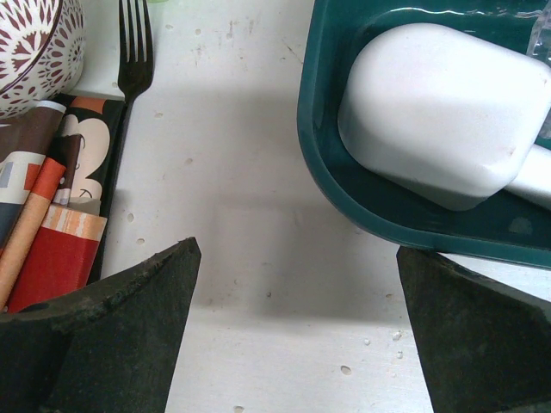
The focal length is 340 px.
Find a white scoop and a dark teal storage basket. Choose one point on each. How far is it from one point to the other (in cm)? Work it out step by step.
White scoop: at (444, 107), depth ≈ 14.5 cm
Dark teal storage basket: at (505, 228), depth ≈ 16.3 cm
Difference in the image plane ≈ 6.6 cm
Depth difference = 16.3 - 14.5 = 1.8 cm
Distance = √(difference in the image plane² + depth difference²) = √(6.6² + 1.8²) = 6.8 cm
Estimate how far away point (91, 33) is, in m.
0.23
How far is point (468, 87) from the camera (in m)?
0.14
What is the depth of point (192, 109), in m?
0.21
